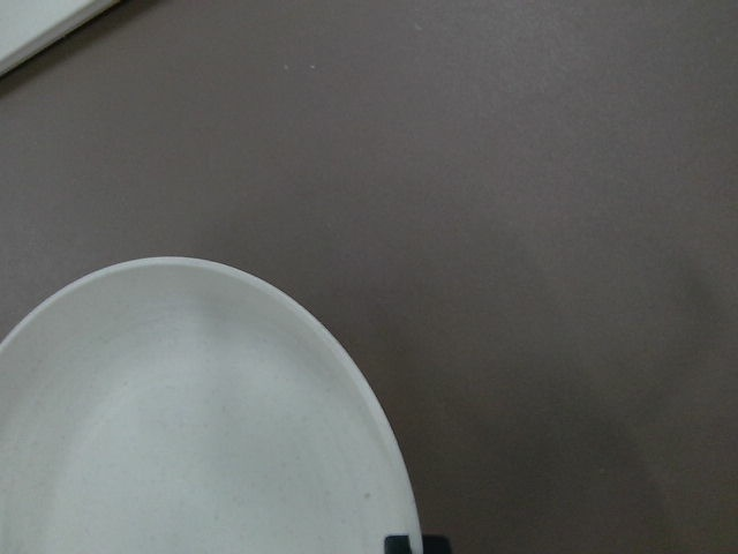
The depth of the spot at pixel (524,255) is 201 mm.
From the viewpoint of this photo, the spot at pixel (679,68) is 198 mm away.
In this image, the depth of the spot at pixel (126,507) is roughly 213 mm.
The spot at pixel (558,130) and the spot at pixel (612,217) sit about 41 mm from each other.
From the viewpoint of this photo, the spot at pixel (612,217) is 194 mm away.
